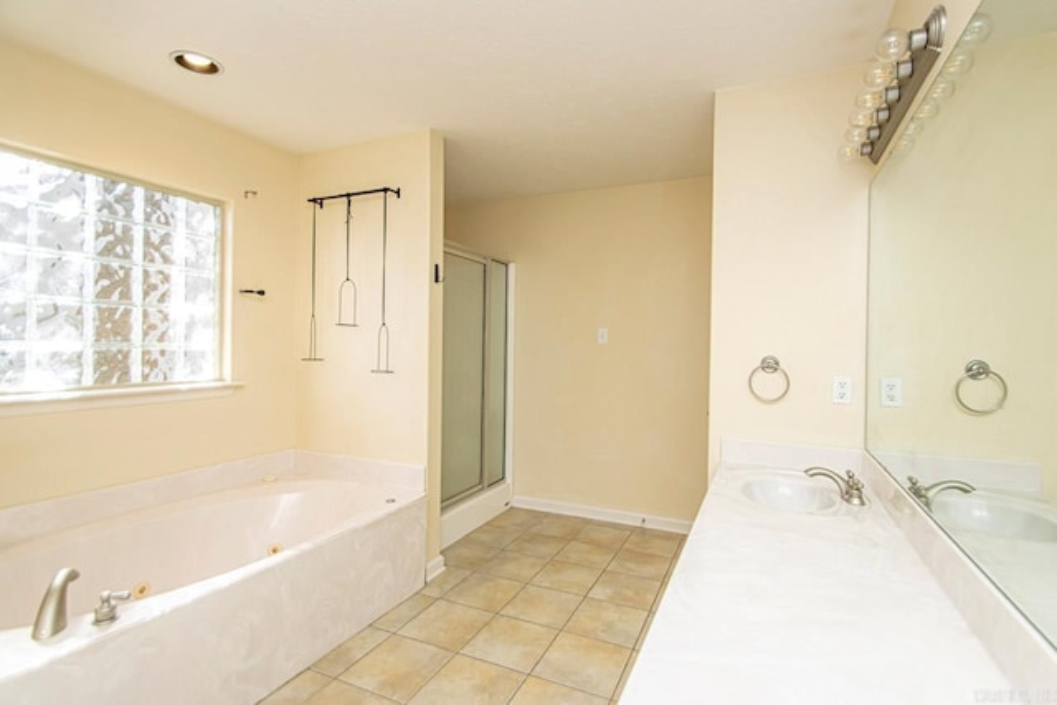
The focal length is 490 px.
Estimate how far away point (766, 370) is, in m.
1.995
